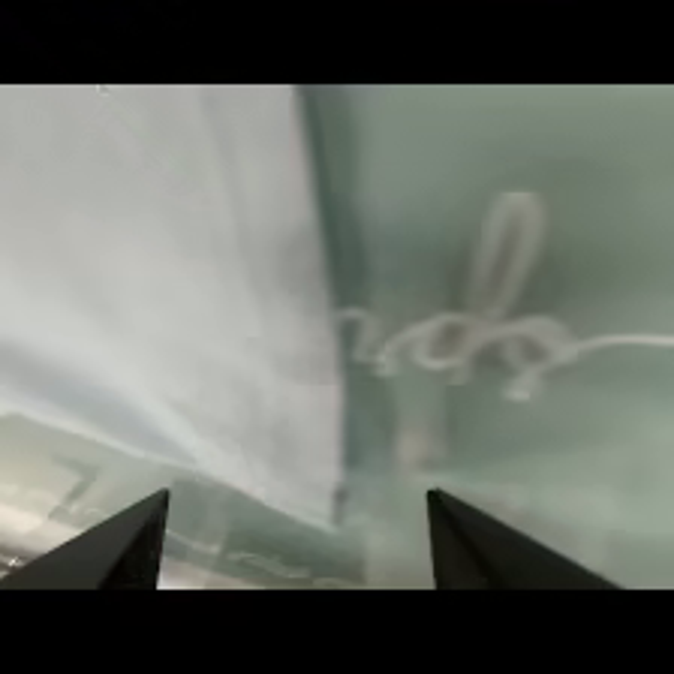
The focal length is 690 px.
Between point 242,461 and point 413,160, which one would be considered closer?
point 413,160

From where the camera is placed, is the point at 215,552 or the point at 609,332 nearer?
the point at 609,332

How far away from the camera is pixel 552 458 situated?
6.23 inches

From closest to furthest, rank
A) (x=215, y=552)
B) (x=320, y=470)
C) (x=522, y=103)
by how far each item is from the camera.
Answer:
1. (x=522, y=103)
2. (x=320, y=470)
3. (x=215, y=552)

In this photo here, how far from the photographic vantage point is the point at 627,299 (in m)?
0.12

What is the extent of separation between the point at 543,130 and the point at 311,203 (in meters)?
0.04

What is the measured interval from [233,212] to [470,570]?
99 millimetres

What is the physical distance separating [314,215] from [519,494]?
0.09 metres

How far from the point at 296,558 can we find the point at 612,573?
0.367 ft

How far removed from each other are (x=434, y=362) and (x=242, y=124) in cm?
6.5

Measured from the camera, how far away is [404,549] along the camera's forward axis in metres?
0.22

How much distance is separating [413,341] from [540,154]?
0.05 m

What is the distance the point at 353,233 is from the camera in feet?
0.44

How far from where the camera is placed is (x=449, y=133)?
0.366 ft

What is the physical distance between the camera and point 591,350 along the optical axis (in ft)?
0.43

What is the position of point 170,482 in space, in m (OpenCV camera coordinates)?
(-0.045, 0.040, 0.253)

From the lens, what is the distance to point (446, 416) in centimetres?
16.3

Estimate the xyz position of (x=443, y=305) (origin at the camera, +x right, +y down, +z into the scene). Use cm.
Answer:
(3.1, -1.4, 13.9)

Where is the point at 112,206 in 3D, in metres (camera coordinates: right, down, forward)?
(-0.041, -0.039, 0.158)

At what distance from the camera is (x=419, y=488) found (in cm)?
18.9

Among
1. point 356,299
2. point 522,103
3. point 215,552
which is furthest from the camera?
point 215,552

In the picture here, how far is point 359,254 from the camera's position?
13.8 cm
